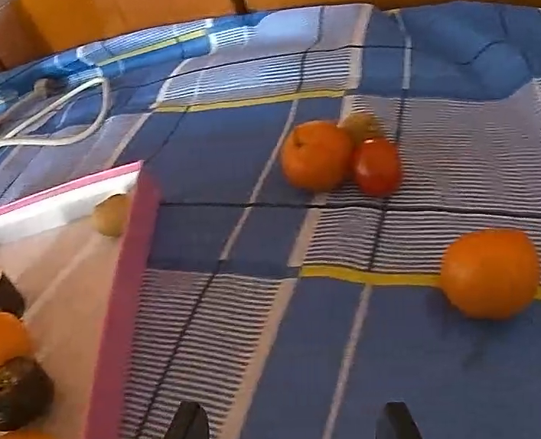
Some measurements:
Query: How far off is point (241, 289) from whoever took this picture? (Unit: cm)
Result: 22.3 cm
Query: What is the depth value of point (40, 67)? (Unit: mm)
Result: 540 mm
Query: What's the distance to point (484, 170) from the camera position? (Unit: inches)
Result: 9.2 in
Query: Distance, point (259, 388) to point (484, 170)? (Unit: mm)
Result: 162 mm
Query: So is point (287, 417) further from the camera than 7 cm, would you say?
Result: Yes
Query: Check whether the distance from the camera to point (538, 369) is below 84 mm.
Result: No
